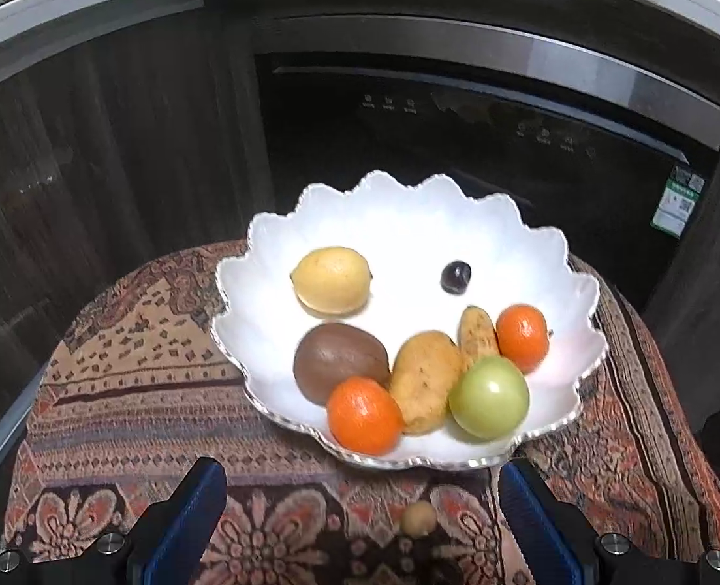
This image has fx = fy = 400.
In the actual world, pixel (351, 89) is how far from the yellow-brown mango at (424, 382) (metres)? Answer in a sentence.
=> The 3D distance between pixel (351, 89) and the yellow-brown mango at (424, 382) comes to 0.394 meters.
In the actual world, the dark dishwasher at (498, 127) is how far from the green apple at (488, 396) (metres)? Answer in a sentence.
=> The 3D distance between the dark dishwasher at (498, 127) and the green apple at (488, 396) comes to 0.342 meters.
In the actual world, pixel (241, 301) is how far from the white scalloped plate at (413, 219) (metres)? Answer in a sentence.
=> The 3D distance between pixel (241, 301) and the white scalloped plate at (413, 219) comes to 0.182 meters.
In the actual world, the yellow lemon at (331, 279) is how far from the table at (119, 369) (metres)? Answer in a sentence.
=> The 3D distance between the yellow lemon at (331, 279) and the table at (119, 369) comes to 0.202 meters.
